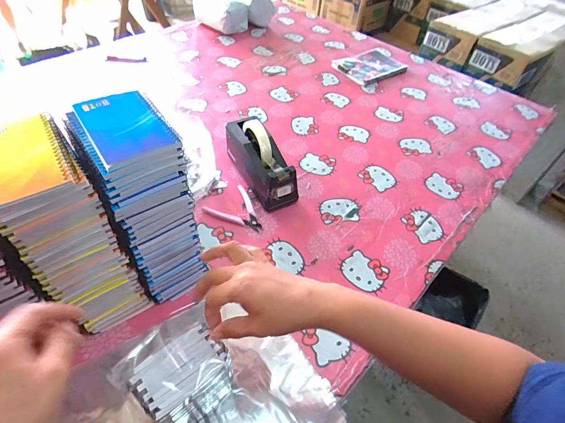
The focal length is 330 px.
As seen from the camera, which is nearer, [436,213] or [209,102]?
[436,213]

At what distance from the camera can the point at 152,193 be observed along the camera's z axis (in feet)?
1.296

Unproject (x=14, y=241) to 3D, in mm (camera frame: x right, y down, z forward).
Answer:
(-268, 30, 329)

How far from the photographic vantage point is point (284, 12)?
137.5cm

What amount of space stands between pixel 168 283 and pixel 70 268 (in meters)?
0.148

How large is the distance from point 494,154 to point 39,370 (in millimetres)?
973

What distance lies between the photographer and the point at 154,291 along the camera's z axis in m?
0.510

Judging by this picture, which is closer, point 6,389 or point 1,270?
point 6,389

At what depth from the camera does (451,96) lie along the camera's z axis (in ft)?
3.381

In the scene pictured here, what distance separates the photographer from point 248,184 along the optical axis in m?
0.703

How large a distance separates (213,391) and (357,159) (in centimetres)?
58.8

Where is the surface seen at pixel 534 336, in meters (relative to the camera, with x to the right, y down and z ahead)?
(1.134, 0.565, 1.487)

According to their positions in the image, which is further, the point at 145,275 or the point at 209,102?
the point at 209,102

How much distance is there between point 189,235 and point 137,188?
12.6cm

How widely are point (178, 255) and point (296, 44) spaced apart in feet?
3.309

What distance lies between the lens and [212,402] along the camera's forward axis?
44.6 centimetres

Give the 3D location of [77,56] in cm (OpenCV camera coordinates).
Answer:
(-69.6, -52.7, 112.0)

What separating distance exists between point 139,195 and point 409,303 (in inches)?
18.20

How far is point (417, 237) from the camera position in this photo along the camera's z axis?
658mm

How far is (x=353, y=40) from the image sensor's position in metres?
1.283

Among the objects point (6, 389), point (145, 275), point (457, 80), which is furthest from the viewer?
point (457, 80)

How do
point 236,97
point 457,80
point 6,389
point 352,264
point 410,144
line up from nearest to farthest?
1. point 6,389
2. point 352,264
3. point 410,144
4. point 236,97
5. point 457,80

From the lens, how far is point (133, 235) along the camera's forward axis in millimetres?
421
